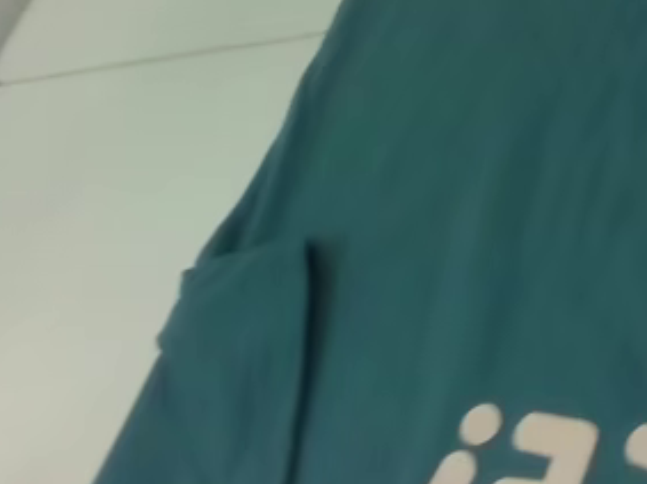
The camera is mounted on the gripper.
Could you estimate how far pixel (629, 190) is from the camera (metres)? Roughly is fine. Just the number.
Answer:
0.43
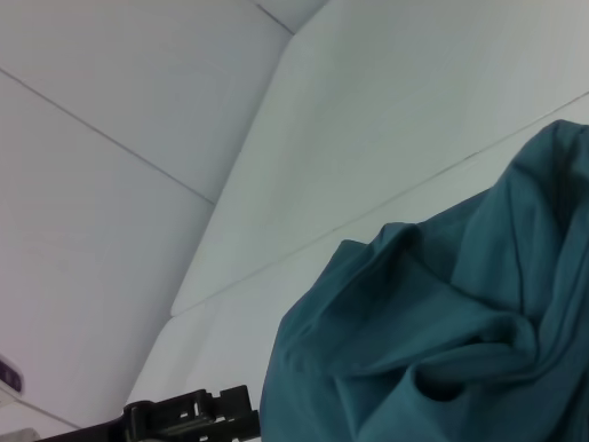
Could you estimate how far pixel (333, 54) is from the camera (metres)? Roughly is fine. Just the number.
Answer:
0.98
